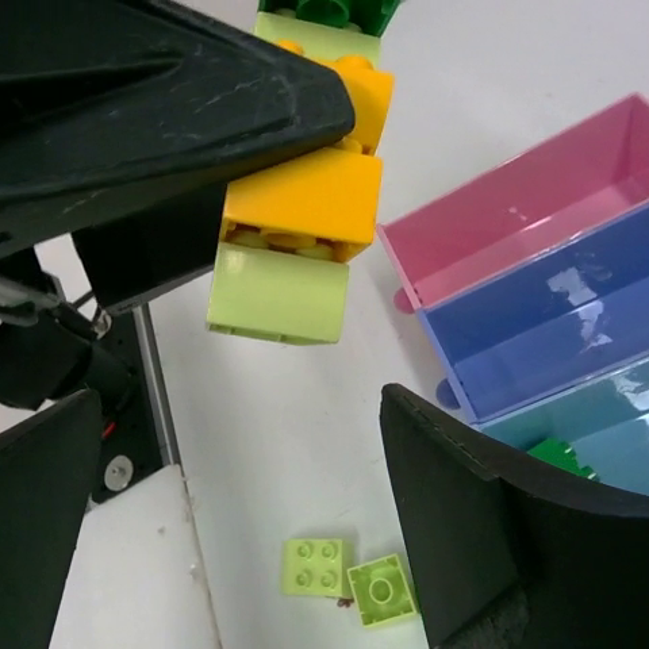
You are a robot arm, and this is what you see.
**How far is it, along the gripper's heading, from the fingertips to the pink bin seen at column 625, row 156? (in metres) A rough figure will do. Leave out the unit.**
0.22

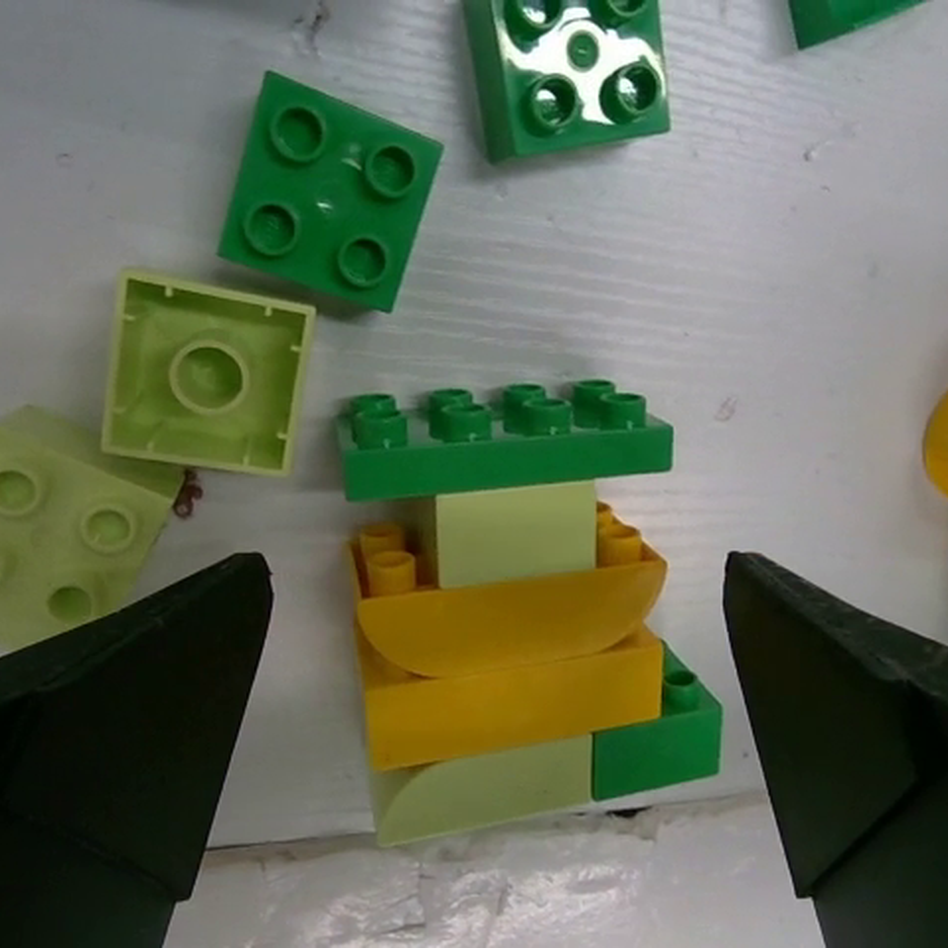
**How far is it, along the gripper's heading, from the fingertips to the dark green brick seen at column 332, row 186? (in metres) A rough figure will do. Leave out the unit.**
0.04

